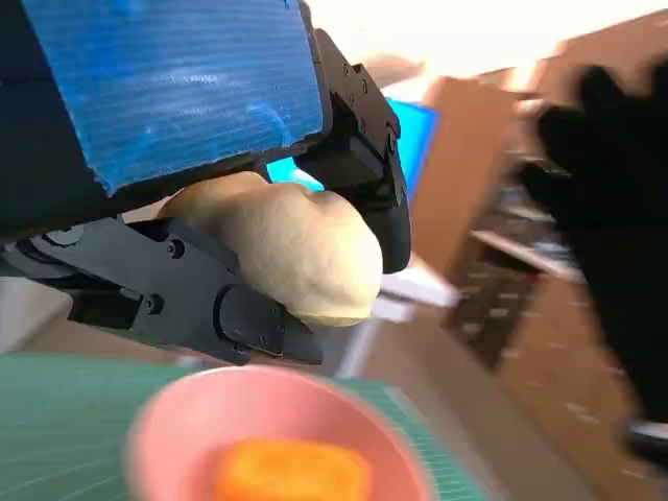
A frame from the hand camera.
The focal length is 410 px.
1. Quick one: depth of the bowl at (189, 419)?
About 12.2 inches
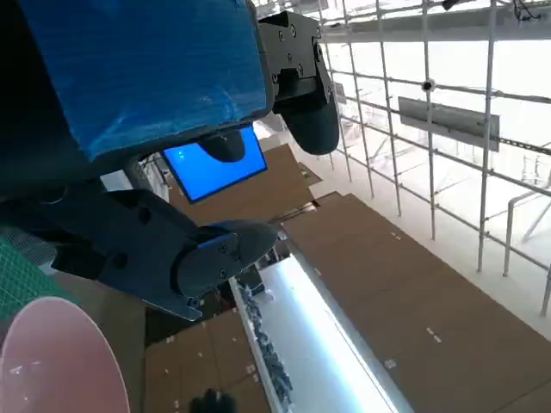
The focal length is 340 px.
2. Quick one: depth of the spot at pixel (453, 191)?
About 136.6 inches
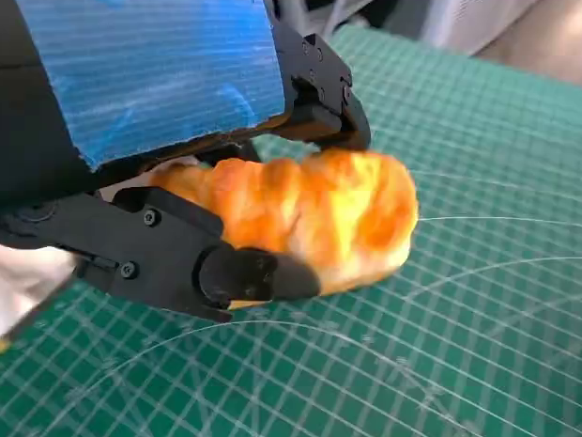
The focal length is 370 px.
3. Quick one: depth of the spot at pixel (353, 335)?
About 5.8 inches
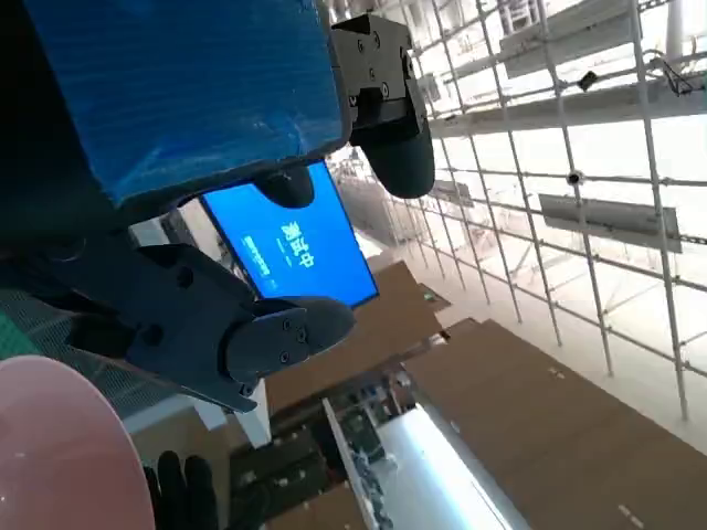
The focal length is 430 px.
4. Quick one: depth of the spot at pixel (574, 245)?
About 141.2 inches
